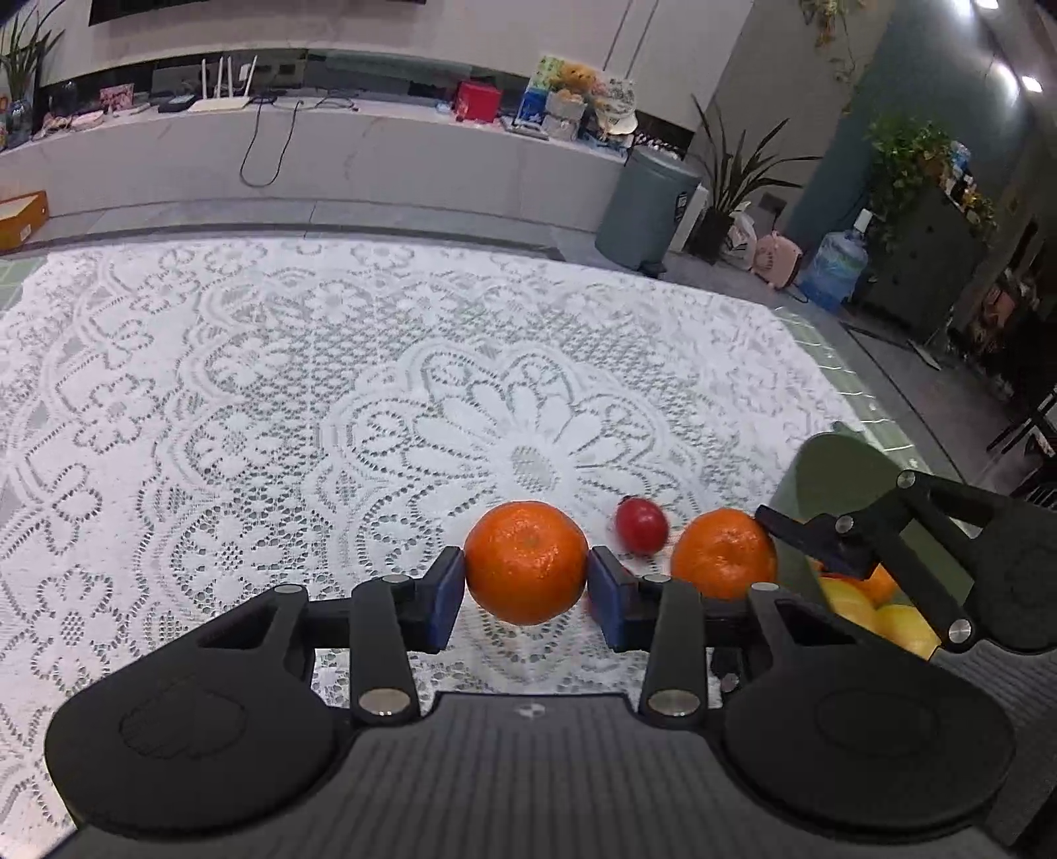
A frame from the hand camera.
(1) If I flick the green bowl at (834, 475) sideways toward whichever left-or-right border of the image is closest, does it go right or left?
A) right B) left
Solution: A
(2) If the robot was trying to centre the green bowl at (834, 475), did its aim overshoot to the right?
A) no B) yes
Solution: A
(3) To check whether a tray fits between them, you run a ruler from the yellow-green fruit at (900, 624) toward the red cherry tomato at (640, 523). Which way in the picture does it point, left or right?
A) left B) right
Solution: A
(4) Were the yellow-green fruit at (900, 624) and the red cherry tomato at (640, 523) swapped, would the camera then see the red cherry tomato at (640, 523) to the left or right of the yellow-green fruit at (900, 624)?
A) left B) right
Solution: B
